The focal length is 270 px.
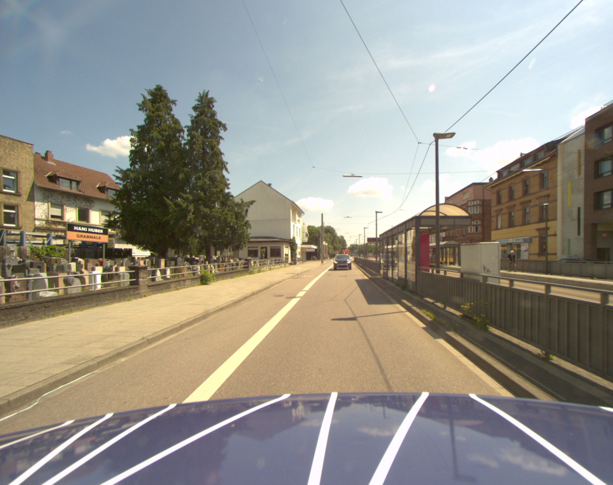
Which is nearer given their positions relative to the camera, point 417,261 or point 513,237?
point 417,261

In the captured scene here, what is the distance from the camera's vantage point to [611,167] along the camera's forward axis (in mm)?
21162

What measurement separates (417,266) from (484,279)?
12.3 ft

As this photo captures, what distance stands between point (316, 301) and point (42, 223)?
32943mm

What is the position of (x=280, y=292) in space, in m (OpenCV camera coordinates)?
(-1.08, 2.29, 12.30)

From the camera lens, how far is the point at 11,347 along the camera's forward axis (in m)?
5.11

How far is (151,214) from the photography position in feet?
74.5

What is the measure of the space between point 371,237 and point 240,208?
1364 cm

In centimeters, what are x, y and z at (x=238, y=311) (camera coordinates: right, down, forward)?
(-207, 216, 856)

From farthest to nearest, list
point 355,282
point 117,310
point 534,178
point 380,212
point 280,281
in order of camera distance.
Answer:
point 534,178 > point 380,212 > point 280,281 > point 355,282 > point 117,310

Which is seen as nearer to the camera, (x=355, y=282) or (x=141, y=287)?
(x=141, y=287)

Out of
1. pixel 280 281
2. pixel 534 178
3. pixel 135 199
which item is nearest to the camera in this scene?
pixel 280 281

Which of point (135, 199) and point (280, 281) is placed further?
point (135, 199)

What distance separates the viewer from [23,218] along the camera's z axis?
92.8 ft

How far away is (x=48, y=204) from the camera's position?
3003 cm

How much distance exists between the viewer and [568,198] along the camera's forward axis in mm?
25584

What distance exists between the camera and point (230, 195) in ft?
78.1

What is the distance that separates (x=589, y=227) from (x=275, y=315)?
3161 cm

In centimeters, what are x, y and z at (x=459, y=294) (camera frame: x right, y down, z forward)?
(326, 110, 531)

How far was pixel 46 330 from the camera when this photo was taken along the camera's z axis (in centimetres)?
615

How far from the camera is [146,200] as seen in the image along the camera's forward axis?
24.7m

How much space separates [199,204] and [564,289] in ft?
77.8

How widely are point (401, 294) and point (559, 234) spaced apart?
29.7 meters
